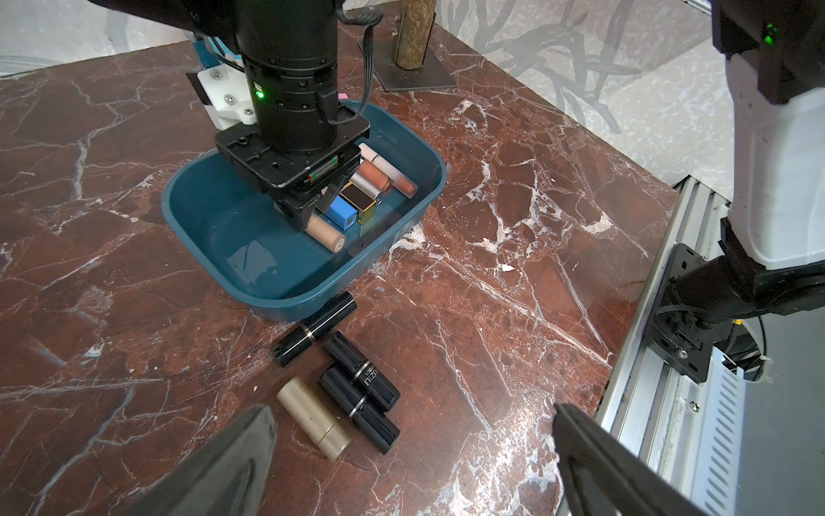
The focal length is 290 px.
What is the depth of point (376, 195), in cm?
33.6
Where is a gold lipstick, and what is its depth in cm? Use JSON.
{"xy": [313, 417], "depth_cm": 22.0}
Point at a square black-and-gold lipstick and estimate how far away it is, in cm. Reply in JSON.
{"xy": [360, 202], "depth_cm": 32.4}
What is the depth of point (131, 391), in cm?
21.8
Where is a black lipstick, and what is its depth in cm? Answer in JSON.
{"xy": [315, 329], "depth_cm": 25.4}
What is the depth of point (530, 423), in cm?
26.8
